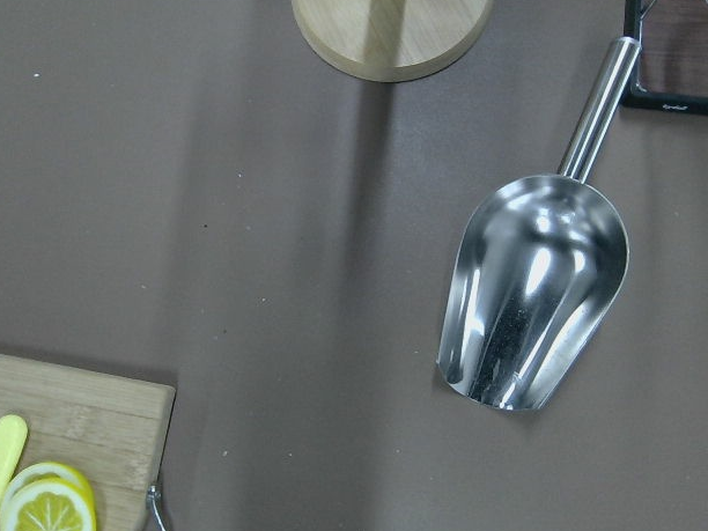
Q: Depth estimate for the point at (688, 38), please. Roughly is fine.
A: 37 centimetres
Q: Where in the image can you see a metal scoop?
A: (531, 305)
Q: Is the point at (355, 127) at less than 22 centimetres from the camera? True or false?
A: false
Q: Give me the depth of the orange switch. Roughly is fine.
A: not in this picture
